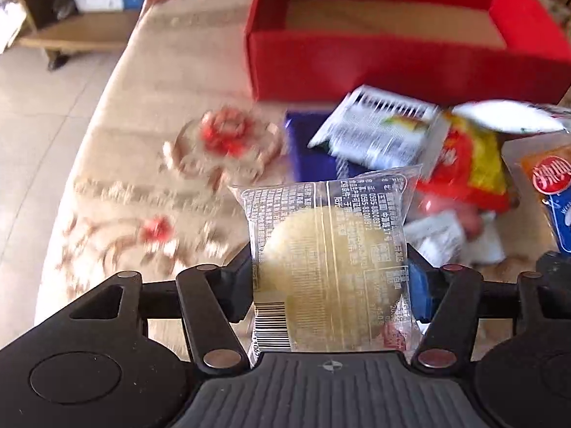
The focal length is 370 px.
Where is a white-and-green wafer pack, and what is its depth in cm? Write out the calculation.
Pixel: (377, 131)
Endpoints: (330, 115), (441, 148)
Apparent span = √((441 - 330)² + (148 - 115)²) = 116 px
True span ≈ 8.1 cm
Distance from the camera = focal length · true span / apparent span = 370 · 8.1 / 116 = 25.8 cm
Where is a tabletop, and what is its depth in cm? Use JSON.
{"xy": [138, 141], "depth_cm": 26.3}
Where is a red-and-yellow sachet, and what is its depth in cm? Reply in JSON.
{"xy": [470, 165], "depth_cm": 24.2}
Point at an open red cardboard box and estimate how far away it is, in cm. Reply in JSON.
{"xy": [406, 68], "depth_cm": 27.0}
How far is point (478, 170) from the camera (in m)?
0.24
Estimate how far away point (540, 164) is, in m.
0.14
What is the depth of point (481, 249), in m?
0.23
